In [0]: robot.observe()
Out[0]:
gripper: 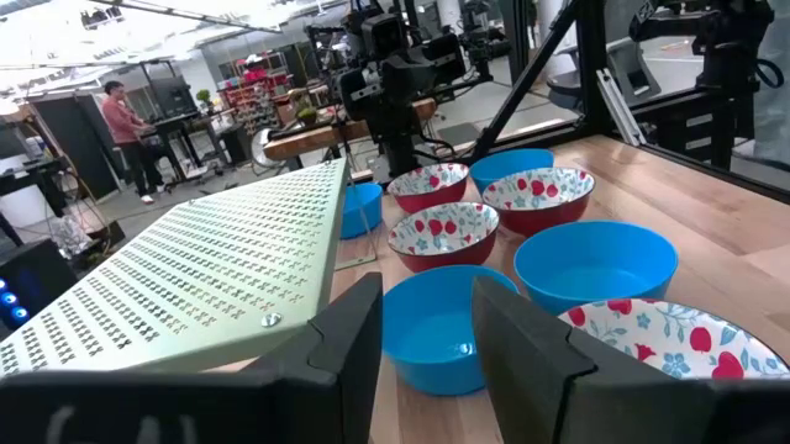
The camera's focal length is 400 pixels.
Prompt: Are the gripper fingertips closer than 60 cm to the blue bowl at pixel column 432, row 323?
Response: yes

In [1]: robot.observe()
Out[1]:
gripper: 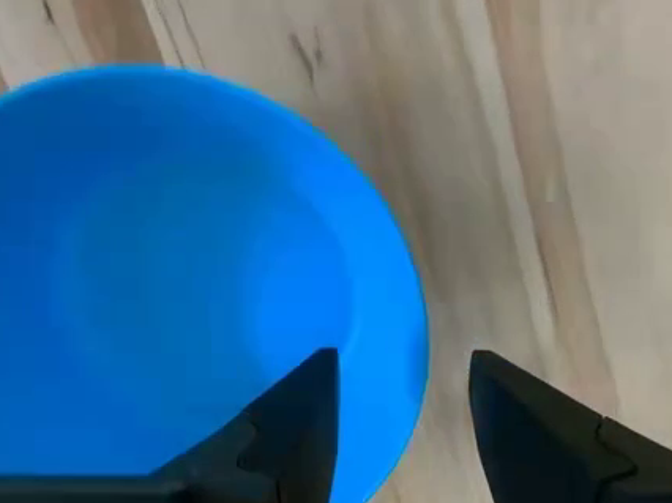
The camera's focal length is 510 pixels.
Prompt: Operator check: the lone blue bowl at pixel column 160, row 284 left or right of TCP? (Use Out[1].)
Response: left

